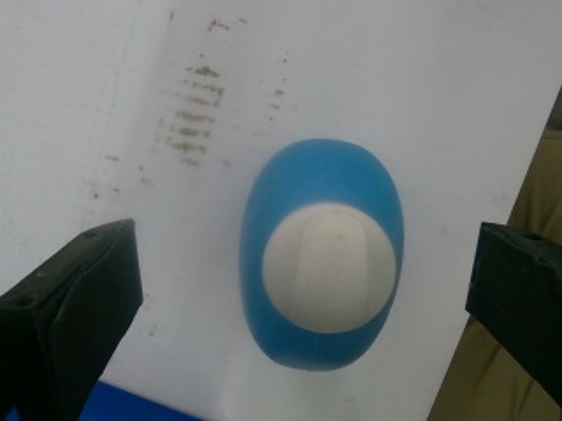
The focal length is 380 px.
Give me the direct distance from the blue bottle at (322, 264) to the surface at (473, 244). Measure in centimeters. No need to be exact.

About 23 centimeters apart.

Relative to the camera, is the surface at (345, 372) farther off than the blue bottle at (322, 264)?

yes

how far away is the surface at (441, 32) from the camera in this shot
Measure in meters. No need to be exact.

It's about 0.27 meters away.

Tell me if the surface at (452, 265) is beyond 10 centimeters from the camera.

yes

